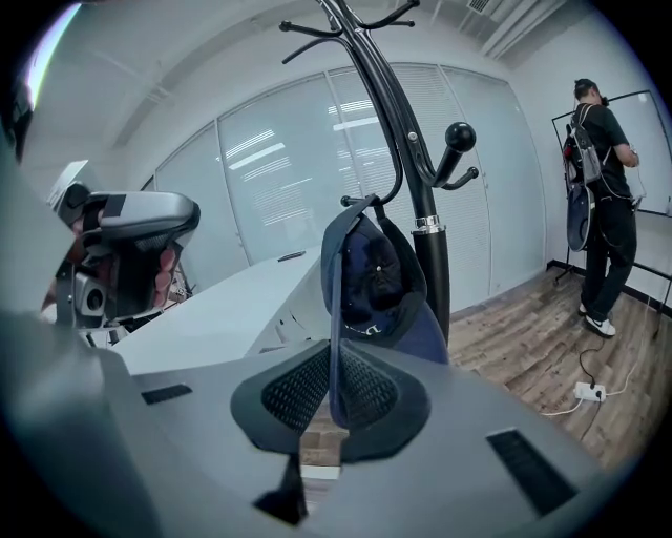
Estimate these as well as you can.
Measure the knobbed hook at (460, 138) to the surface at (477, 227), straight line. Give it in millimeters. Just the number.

1486

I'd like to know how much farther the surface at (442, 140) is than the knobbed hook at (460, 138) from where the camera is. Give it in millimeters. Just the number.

832

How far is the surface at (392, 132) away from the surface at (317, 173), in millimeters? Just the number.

1011

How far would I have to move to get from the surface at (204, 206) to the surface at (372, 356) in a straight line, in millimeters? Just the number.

1707

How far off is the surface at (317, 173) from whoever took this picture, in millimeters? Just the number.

1044

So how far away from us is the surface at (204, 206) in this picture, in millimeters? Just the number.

1130

